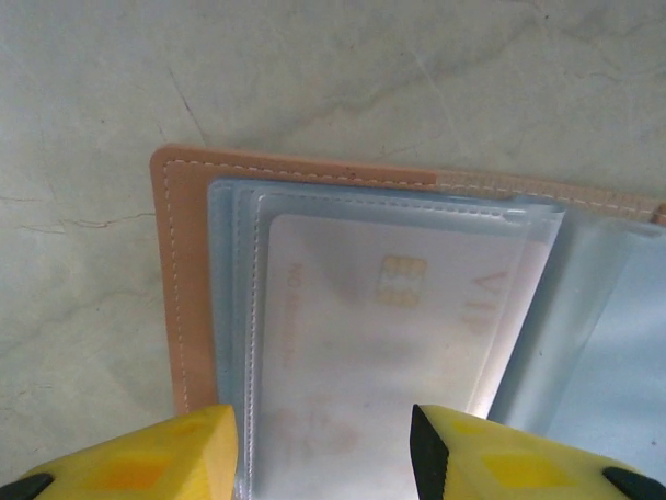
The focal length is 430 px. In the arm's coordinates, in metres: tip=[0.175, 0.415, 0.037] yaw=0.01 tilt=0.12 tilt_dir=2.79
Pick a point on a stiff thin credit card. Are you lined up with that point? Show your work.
Stiff thin credit card: at (388, 329)
Going straight down, the gripper lands at: (328, 392)
Offset right in the picture ≈ 0.013 m
Offset up in the picture ≈ 0.019 m
Picture right, in the arm's axes = (cos(yaw), sin(yaw)) = (cos(0.01), sin(0.01)) = (1.000, 0.010)
Picture up, in the arm's axes = (-sin(yaw), cos(yaw)) = (-0.010, 1.000)
Move = offset right × picture right + offset up × picture up = 0.013 × (1.000, 0.010) + 0.019 × (-0.010, 1.000) = (0.013, 0.019) m
Goal = tip + move = (0.175, 0.415) + (0.013, 0.019) = (0.188, 0.434) m
Length of the move = √(0.013² + 0.019²) = 0.023 m
Lined up (within 0.02 m)? 0.023 ≥ 0.02, so no
